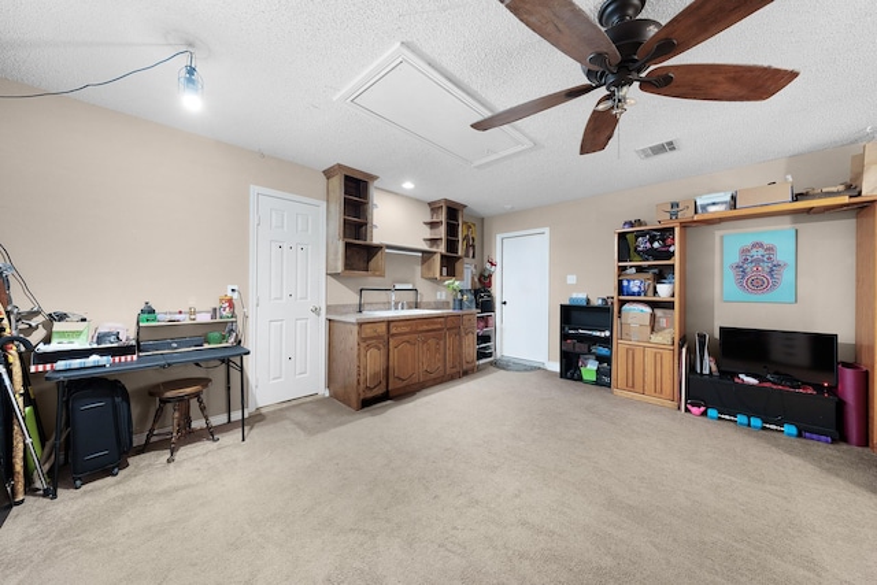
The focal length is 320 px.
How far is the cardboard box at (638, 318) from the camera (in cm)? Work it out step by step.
Endpoints: (620, 316), (652, 318)
True size ≈ 37.0 cm
Size in pixels = √((652 − 620)² + (318 − 316)²) = 32 px
Depth = focal length × true size ÷ size in pixels = 320 × 37.0 ÷ 32 = 370.0 cm
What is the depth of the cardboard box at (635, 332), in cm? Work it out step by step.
Endpoints: (620, 331), (651, 334)
True size ≈ 35.4 cm
Size in pixels = √((651 − 620)² + (334 − 331)²) = 31 px
Depth = focal length × true size ÷ size in pixels = 320 × 35.4 ÷ 31 = 365.4 cm
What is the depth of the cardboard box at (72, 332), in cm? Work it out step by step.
Endpoints: (51, 332), (90, 332)
True size ≈ 26.3 cm
Size in pixels = 90 − 51 = 39 px
Depth = focal length × true size ÷ size in pixels = 320 × 26.3 ÷ 39 = 215.8 cm
